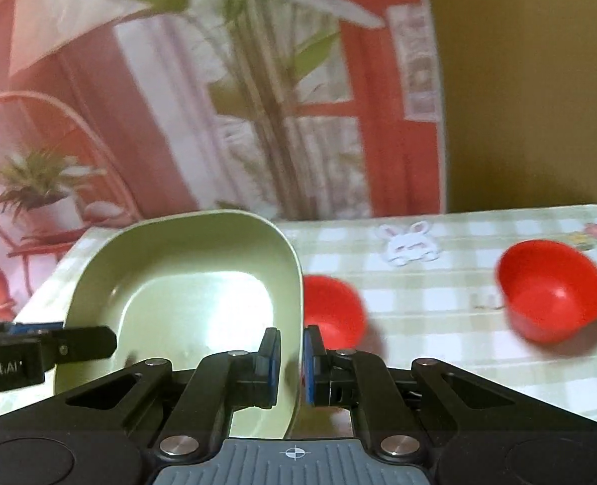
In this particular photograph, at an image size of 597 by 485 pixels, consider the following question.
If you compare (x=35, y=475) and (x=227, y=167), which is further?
(x=227, y=167)

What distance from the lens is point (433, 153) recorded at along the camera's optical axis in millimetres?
475

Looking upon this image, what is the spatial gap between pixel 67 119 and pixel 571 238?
0.769 meters

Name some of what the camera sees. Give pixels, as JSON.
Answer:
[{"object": "plate", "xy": [198, 293]}]

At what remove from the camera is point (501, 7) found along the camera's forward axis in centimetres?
37.0

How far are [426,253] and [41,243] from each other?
811 millimetres

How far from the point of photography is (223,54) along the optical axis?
0.439m

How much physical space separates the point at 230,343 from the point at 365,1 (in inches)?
15.71

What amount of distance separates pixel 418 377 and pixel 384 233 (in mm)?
417

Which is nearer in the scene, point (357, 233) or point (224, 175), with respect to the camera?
point (357, 233)

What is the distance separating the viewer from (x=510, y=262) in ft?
1.104

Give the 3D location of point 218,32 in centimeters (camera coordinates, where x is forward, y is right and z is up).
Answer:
(41.9, -10.0, 26.7)

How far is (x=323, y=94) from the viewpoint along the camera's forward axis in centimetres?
46.0

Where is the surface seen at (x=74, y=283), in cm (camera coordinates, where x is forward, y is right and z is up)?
(54.1, -36.7, -6.8)

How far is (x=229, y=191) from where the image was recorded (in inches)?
23.63

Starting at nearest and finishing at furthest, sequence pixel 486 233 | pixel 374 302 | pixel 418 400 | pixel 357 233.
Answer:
pixel 418 400 → pixel 374 302 → pixel 486 233 → pixel 357 233

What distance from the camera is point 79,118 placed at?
0.517m

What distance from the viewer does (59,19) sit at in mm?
395
